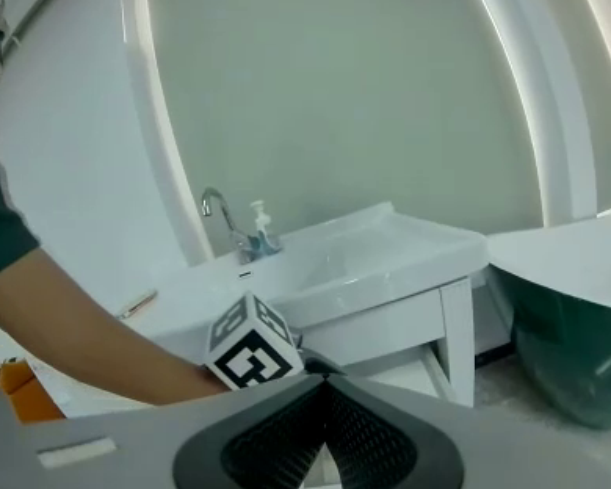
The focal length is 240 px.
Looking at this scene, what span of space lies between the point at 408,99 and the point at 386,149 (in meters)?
0.225

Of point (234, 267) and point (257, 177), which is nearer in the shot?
point (234, 267)

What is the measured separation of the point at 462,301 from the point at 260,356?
295 millimetres

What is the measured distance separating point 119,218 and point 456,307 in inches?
45.24

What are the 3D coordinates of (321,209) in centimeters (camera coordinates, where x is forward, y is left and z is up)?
(93.2, -6.4, 14.0)

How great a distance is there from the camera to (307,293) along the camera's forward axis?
0.316 metres

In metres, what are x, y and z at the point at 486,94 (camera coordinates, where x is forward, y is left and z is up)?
(0.748, -0.737, 0.651)

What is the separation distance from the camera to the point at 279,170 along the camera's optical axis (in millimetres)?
916

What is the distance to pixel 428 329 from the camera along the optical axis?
321 millimetres

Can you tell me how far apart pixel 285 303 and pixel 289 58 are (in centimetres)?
95.3

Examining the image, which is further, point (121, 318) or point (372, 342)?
point (121, 318)

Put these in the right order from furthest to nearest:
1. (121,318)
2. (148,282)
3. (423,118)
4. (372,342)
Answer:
(148,282) > (423,118) > (121,318) > (372,342)

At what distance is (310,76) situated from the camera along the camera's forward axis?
0.825 m

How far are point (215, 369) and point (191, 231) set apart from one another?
871 millimetres

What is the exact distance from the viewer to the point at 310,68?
817 millimetres

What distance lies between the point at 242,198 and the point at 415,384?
87.2 cm

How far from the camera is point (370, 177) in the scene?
0.885 m

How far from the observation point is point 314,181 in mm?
912

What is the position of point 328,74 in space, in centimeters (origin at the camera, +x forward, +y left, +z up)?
(81.7, -7.5, 65.9)

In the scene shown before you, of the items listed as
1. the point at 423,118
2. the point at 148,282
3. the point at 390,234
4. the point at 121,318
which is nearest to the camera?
the point at 390,234

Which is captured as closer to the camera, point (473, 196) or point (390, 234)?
point (390, 234)

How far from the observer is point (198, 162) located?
943mm

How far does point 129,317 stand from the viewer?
694 mm
